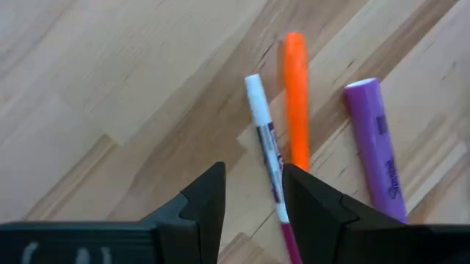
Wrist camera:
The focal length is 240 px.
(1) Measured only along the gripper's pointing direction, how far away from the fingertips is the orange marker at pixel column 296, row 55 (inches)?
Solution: 1.8 inches.
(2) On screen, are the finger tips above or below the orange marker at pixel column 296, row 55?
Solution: Below.
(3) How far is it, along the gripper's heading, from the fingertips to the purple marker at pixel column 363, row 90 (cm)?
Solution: 4.1 centimetres.
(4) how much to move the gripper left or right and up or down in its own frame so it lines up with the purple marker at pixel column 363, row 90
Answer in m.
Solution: Right 0.063 metres / up 0.033 metres.
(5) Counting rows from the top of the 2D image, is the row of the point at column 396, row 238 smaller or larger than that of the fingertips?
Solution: Larger.
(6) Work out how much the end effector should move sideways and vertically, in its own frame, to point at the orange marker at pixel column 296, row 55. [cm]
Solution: Right 2.3 centimetres / up 5.2 centimetres.
